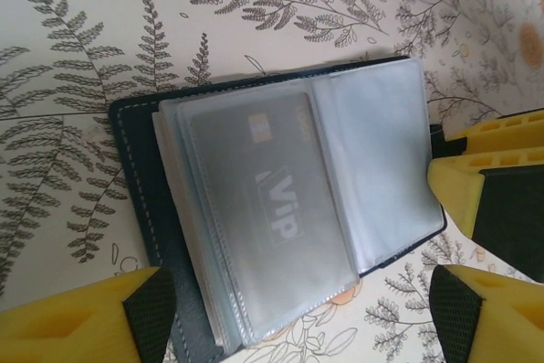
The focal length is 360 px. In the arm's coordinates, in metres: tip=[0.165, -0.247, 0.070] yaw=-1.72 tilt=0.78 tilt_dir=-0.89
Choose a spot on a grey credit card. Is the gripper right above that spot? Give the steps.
Grey credit card: pixel (274, 197)
Where the gripper would land: (235, 257)
Gap right in the picture ≈ 0.018 m
Gap up in the picture ≈ 0.022 m
Picture right, in the arm's axes = (cos(yaw), sin(yaw)) = (cos(-1.72), sin(-1.72)) = (-0.149, -0.989)
Picture up, in the arm's axes = (-sin(yaw), cos(yaw)) = (0.989, -0.149)
Move = gap right * picture right + gap up * picture up = 0.018 * (-0.149, -0.989) + 0.022 * (0.989, -0.149) = (0.019, -0.021) m
New position = tip + move = (0.165, -0.247) + (0.019, -0.021) = (0.184, -0.268) m
Length of the move = sqrt(0.019^2 + (-0.021)^2) = 0.028 m
Lined up (within 0.02 m)? 0.028 >= 0.02, so no
